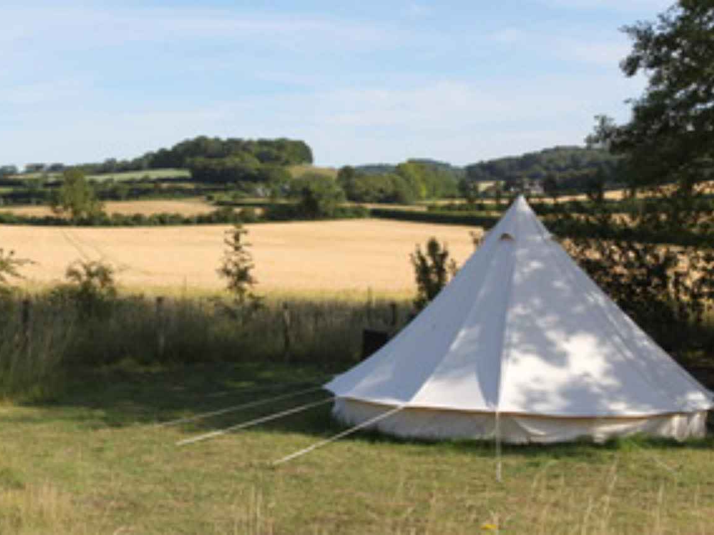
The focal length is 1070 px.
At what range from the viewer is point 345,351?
55.6 feet

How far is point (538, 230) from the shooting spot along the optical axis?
38.2 feet

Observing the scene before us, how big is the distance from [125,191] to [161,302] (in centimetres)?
5345

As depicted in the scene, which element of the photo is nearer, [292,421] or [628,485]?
[628,485]

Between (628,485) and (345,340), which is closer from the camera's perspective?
(628,485)

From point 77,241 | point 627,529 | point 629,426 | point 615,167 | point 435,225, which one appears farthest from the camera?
point 435,225

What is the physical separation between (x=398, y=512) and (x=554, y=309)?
13.3ft

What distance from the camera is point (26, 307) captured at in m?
15.8

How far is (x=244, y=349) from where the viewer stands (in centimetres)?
1678

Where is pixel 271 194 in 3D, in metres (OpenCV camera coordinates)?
(-5.17, -4.41, 64.74)

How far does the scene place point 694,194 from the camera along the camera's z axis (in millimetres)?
15915

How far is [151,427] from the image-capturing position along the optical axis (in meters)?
11.0

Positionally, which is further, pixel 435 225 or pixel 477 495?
pixel 435 225

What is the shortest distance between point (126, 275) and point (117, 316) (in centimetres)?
1775

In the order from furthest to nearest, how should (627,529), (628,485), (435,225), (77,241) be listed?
(435,225), (77,241), (628,485), (627,529)

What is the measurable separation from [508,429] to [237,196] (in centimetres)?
5802

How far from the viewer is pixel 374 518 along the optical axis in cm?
725

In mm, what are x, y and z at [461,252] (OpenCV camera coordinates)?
(4122, -585, 42601)

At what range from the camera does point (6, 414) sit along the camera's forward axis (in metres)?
12.0

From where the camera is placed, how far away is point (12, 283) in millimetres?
28640

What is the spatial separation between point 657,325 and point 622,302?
0.65 meters

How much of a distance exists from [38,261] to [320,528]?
34.0 meters

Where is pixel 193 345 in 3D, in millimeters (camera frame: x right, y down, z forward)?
(-2525, 1207, 16574)
